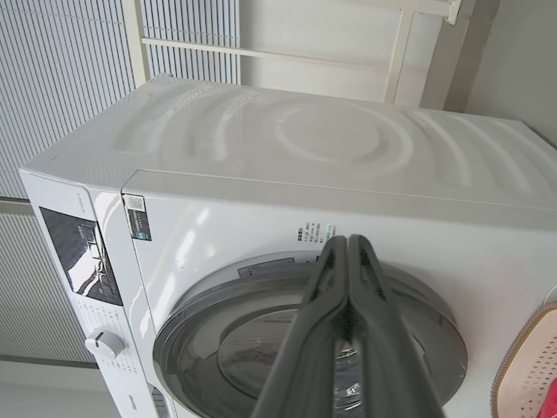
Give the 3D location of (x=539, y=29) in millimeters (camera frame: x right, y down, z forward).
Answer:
(537, -372, 638)

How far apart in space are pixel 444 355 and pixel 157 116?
1.806 feet

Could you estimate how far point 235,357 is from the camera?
584 millimetres

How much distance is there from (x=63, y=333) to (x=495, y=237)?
2218 millimetres

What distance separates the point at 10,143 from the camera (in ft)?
4.714

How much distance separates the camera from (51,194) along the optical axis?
46.0 centimetres

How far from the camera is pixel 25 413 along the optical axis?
2.037 meters

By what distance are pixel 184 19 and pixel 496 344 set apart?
1.157 meters

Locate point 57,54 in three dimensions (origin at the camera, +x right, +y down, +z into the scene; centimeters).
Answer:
(-71.1, -50.4, 122.8)

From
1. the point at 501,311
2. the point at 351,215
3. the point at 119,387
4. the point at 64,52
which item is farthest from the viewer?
the point at 64,52

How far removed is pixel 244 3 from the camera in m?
1.043

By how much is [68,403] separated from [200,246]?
2.142 metres

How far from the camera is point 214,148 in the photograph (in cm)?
51.4

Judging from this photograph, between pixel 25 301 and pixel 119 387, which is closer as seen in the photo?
pixel 119 387

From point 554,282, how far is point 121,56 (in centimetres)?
130.8

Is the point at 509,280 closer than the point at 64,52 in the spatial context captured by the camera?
Yes

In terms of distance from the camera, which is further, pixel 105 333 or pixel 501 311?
pixel 105 333

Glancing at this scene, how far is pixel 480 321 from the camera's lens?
0.479 metres

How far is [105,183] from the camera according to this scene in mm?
438

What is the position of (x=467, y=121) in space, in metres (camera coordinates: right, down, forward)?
(0.364, -0.170, 0.637)

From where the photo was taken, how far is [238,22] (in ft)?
3.536

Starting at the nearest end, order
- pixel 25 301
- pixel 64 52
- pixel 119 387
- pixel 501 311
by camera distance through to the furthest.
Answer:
pixel 501 311 → pixel 119 387 → pixel 64 52 → pixel 25 301

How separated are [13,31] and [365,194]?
4.386 ft
